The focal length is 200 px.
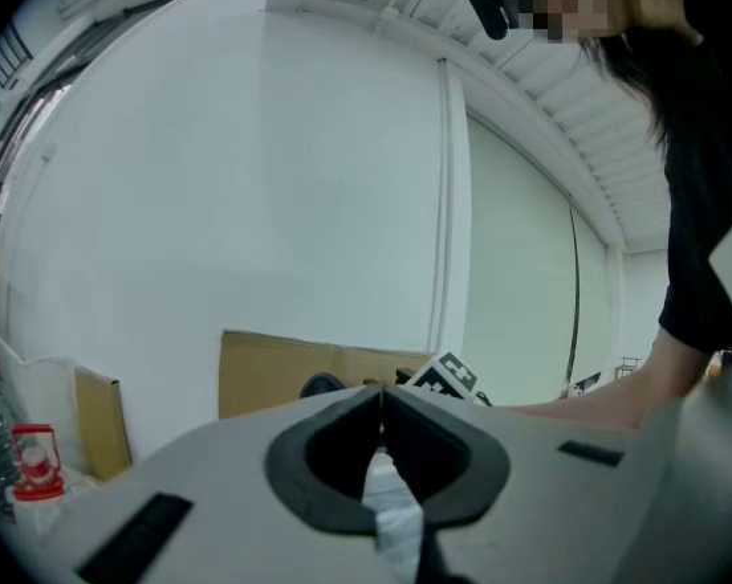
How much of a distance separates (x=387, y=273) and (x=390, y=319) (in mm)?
134

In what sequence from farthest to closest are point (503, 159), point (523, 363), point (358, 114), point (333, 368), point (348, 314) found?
point (503, 159)
point (523, 363)
point (358, 114)
point (348, 314)
point (333, 368)

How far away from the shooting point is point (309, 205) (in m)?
0.519

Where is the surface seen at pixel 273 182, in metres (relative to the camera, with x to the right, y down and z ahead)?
(-0.259, -0.304, 0.492)

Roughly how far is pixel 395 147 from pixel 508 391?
134.0 centimetres

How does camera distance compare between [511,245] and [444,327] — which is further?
[511,245]

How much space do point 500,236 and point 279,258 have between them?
3.627ft

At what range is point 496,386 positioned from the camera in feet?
2.921

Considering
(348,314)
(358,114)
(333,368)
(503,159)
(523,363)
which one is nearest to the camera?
(333,368)

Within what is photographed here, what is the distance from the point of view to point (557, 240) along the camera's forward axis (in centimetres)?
120.6

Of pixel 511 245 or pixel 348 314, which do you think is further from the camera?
pixel 511 245

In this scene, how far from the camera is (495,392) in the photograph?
88.6cm

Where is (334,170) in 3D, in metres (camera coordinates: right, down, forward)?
(-0.097, -0.367, 0.546)

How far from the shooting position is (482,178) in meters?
0.963

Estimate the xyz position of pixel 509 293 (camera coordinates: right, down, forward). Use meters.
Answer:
(0.791, 0.009, 0.950)

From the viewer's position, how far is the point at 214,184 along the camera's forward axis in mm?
442

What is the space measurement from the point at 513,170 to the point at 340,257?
147.8 cm

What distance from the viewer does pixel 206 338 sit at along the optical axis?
421 mm

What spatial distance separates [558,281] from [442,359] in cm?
169.5

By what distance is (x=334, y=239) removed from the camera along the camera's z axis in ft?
1.750

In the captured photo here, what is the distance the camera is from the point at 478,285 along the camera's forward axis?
879 mm

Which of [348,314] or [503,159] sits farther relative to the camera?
[503,159]

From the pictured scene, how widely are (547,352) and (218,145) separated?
2.024m
